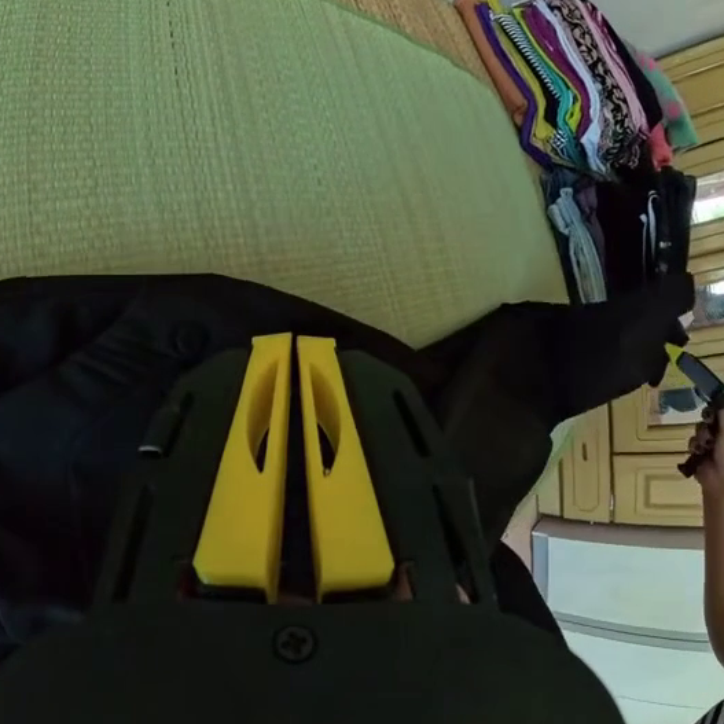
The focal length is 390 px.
1. Could you tell me how far apart the point at (382, 239) and the point at (590, 574) really are?
A. 2402 millimeters
B. 3948 millimeters
C. 1461 millimeters
A
2. Quick sanity check: the point at (344, 179) more than 900 millimeters out from the camera?
A. No
B. Yes
A
3. I wonder if the point at (383, 36) is further away from the camera than the point at (26, 172).
A. No
B. Yes
B
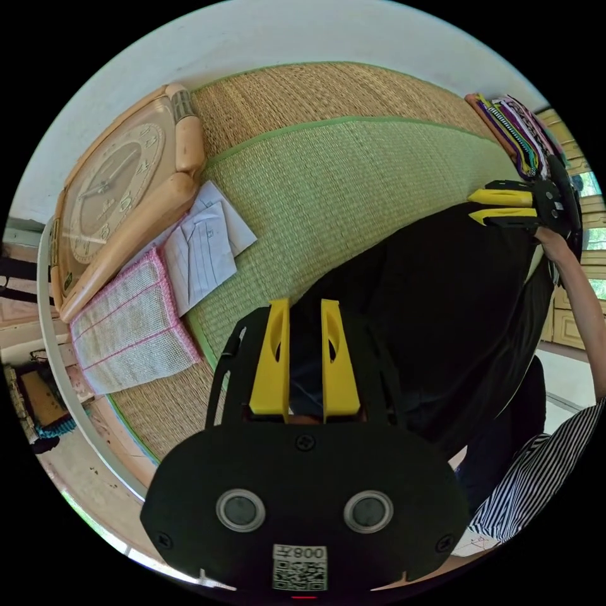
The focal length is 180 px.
4. Could you tell me how far apart the point at (427, 175) and the point at (351, 213) really are?
A. 90 millimeters
B. 296 millimeters
C. 199 millimeters
D. 134 millimeters
C
5. Quick sanity check: the point at (443, 249) more than 500 millimeters out from the camera?
A. No
B. Yes
A
